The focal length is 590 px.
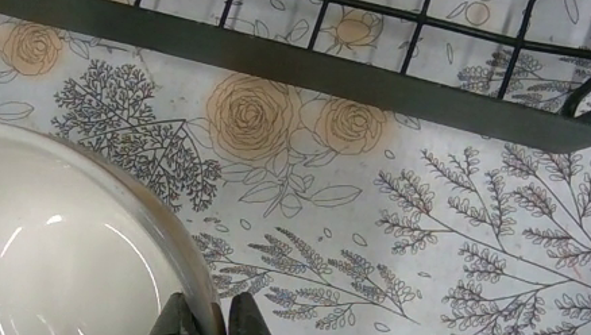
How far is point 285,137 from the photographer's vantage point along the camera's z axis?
25.0 centimetres

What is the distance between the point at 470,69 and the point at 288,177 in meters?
0.084

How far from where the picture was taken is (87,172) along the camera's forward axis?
11.7 cm

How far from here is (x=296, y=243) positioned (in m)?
0.245

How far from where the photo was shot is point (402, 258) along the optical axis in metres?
0.242

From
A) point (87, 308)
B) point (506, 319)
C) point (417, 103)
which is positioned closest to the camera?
point (87, 308)

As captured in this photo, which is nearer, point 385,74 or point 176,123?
point 385,74

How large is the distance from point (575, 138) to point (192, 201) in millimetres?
143

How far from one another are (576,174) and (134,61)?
187mm

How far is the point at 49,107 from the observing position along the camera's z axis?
0.840 feet

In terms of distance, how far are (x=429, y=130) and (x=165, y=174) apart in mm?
111

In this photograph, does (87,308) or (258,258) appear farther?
(258,258)

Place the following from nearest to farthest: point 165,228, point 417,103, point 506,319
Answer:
point 165,228 → point 417,103 → point 506,319

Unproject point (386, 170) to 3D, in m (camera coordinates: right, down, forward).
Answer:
(0.036, 0.002, 0.246)

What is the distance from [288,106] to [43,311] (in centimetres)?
13.2

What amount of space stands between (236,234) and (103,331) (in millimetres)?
90

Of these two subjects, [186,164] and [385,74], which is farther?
[186,164]

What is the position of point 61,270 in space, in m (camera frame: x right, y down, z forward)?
(-0.069, 0.030, 0.163)

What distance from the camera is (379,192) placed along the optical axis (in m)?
0.246

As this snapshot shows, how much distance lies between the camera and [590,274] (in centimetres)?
23.9

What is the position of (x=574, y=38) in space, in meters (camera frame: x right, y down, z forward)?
(0.107, -0.049, 0.249)

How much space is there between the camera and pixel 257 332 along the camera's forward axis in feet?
0.363

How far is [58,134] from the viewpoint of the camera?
0.835 ft
